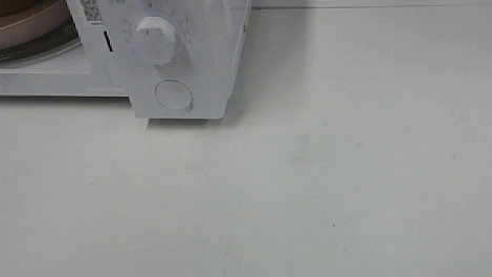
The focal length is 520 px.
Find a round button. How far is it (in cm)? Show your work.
Location: (174, 96)
Endpoints: (156, 94), (191, 94)
Apparent span = 191 - 156 = 35 px
Physical span ~ 3.4 cm
Distance = focal length * physical span / apparent span = 520 * 3.4 / 35 = 50.5 cm
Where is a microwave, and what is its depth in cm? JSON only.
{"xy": [159, 45], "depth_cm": 45.1}
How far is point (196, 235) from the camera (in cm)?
45.6
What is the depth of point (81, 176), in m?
0.508
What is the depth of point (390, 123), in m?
0.537
